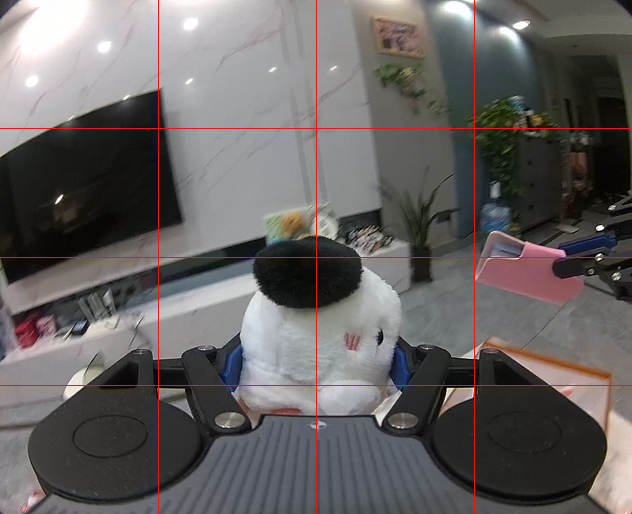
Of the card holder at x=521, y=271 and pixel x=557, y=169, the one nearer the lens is the card holder at x=521, y=271.
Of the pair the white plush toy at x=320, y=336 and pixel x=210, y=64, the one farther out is pixel x=210, y=64.
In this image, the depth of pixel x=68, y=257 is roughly 1.12 m.
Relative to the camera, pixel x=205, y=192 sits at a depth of 1.45 m.
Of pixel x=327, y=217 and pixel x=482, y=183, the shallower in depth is pixel x=327, y=217.
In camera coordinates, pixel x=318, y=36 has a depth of 1.41 m.
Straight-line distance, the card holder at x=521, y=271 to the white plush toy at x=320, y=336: 0.20 m.
